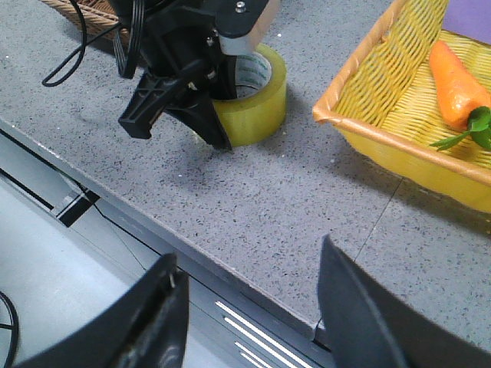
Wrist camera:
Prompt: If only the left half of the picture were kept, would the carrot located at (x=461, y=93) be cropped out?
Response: yes

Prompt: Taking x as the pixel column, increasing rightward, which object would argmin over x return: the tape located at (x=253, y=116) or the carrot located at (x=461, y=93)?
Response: the tape

